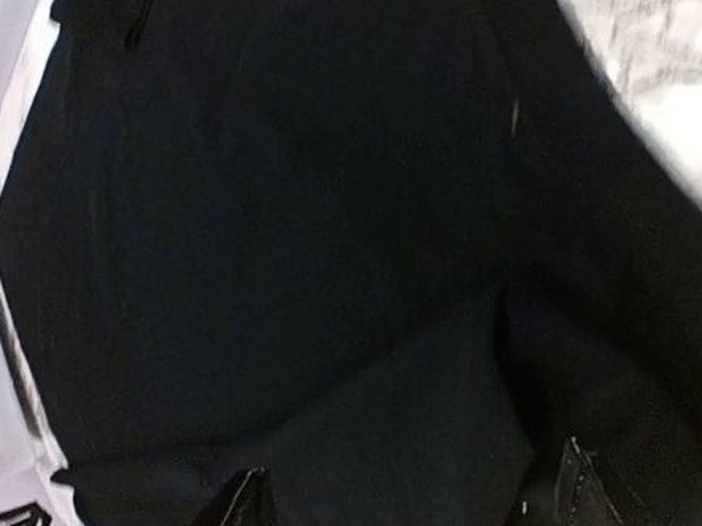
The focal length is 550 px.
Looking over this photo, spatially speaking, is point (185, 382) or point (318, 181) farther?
point (185, 382)

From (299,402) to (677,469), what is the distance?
169 mm

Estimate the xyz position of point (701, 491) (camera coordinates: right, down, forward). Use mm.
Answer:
(106, 74, 135)

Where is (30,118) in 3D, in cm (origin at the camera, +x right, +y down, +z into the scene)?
(-29.7, -12.5, 43.4)

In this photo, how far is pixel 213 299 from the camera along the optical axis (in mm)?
281

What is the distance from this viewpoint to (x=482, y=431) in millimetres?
181

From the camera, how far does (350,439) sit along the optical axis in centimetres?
23.1

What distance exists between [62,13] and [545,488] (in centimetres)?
39.1

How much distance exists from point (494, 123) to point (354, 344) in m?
0.106

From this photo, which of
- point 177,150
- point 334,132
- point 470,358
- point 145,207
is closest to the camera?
point 470,358

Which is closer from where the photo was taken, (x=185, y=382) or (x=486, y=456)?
(x=486, y=456)

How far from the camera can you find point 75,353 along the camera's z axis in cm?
45.9

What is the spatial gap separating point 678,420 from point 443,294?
0.293 feet

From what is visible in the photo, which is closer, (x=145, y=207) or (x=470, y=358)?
(x=470, y=358)

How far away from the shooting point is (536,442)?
17.1 centimetres

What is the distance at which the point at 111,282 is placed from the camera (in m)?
0.364

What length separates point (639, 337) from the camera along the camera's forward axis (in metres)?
0.146

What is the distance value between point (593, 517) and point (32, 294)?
23.05 inches

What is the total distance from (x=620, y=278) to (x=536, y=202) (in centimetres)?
3.5

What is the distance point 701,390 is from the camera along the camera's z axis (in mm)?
136

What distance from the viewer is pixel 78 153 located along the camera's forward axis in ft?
1.202

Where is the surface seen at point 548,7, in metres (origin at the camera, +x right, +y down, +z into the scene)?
(0.058, -0.075, 0.142)

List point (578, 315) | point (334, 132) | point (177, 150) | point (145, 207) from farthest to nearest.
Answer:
point (145, 207) → point (177, 150) → point (334, 132) → point (578, 315)
